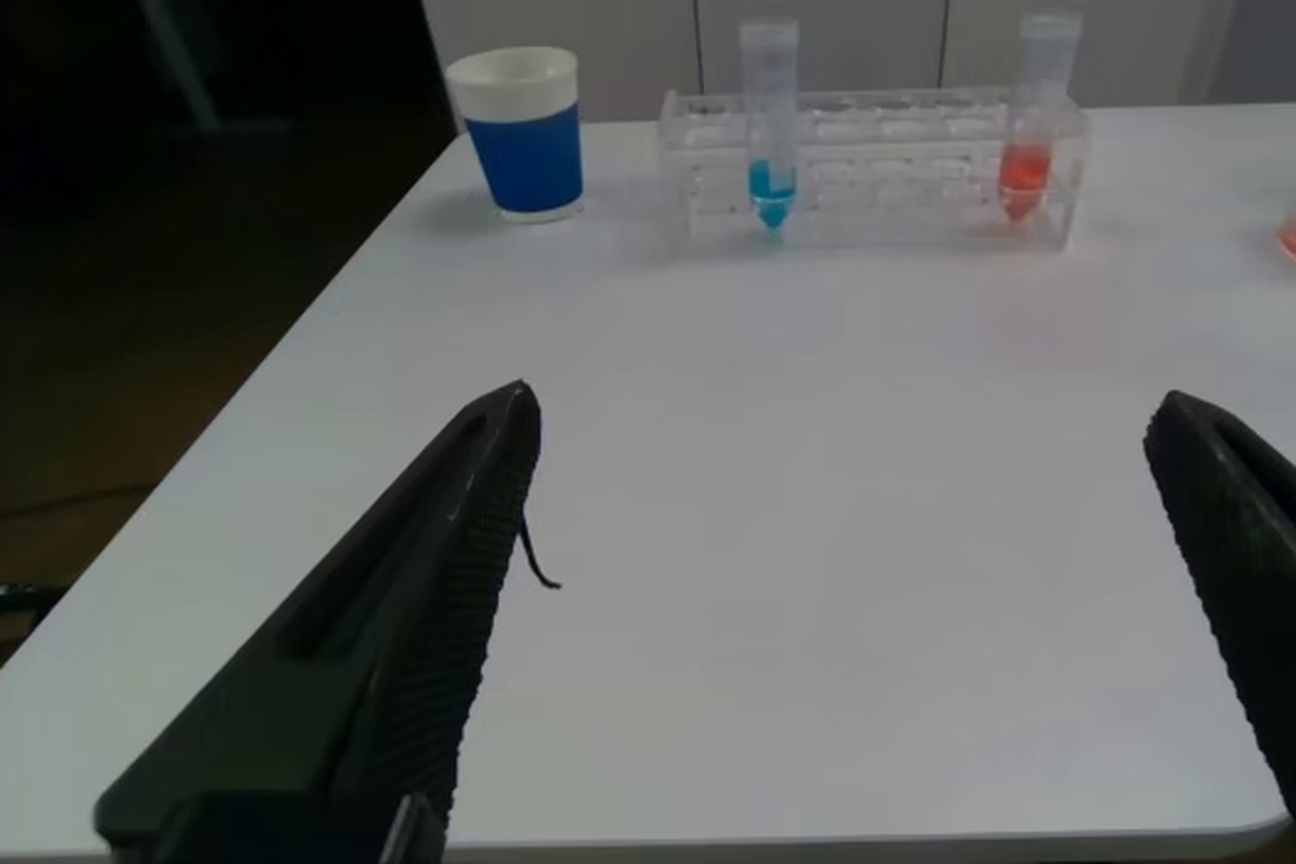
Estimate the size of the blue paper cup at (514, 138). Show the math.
Physical size ~ 10.8 cm
Edges: (510, 48), (518, 220)
Size in the image = sqrt((518 - 510)**2 + (220 - 48)**2) = 172 px
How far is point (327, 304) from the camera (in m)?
0.450
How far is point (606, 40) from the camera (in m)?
1.221
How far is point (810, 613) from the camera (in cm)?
27.7
